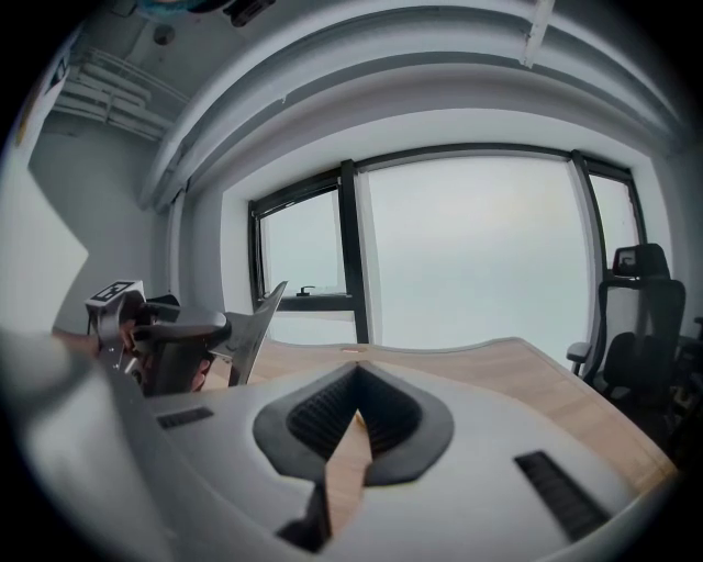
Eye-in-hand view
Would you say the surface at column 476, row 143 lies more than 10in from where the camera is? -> yep
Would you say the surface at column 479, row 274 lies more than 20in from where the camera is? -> yep
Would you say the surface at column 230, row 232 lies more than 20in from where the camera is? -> yep
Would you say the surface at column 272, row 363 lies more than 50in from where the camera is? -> nope
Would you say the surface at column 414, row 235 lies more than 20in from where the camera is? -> yep
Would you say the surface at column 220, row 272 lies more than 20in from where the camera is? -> yep
